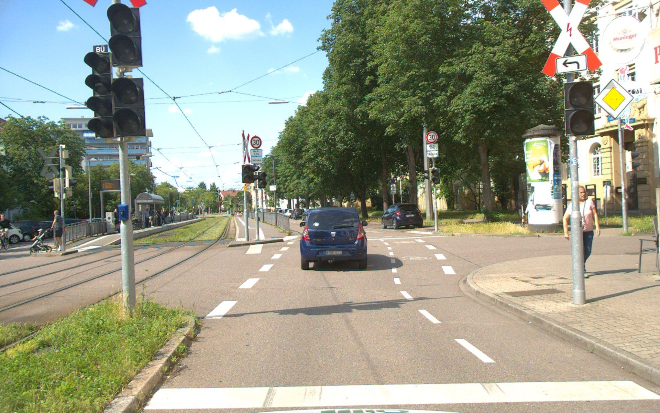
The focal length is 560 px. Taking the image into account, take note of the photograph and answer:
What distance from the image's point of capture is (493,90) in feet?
82.1

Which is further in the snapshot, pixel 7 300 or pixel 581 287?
pixel 7 300

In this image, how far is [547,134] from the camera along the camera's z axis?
2326 centimetres

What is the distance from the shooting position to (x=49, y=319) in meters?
8.07

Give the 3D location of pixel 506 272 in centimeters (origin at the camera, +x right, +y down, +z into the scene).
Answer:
(367, 143, 1194)

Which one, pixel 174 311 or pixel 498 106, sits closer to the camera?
pixel 174 311

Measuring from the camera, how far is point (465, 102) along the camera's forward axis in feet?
83.2

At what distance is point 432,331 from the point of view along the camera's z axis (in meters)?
7.13

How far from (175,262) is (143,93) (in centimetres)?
1050

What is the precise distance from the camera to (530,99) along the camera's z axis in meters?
27.9

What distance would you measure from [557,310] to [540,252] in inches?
382

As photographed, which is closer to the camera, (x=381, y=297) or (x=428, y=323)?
(x=428, y=323)

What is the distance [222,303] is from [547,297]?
5.19 m

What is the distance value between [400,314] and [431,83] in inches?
928

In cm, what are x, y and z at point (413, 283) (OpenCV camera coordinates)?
(161, 158, 1156)

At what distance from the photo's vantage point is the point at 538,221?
23.4 meters

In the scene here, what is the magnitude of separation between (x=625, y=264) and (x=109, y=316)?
10.6m

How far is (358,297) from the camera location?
970cm

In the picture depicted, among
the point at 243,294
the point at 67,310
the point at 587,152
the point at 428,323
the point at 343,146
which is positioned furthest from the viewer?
the point at 343,146

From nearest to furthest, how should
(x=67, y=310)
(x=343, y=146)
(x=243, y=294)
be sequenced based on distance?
(x=67, y=310) → (x=243, y=294) → (x=343, y=146)

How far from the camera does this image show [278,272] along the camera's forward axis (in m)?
13.6

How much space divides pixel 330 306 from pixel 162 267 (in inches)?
313

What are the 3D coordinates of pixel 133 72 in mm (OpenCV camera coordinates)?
(-2685, -1660, 7378)
